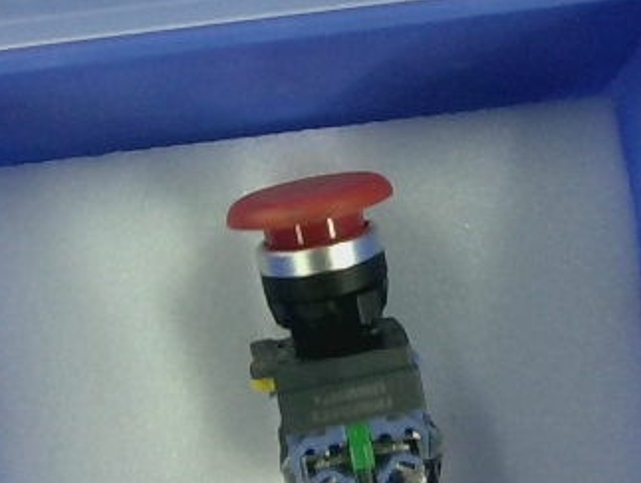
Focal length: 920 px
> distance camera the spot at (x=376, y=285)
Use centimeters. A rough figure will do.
about 21 cm
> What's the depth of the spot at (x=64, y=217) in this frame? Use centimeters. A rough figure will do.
about 23 cm
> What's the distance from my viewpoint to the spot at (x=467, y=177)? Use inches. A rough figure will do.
about 9 in
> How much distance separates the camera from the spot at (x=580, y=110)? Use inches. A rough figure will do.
about 9 in
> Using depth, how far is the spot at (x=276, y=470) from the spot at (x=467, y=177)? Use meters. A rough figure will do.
about 0.09 m
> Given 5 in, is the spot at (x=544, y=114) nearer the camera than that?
no
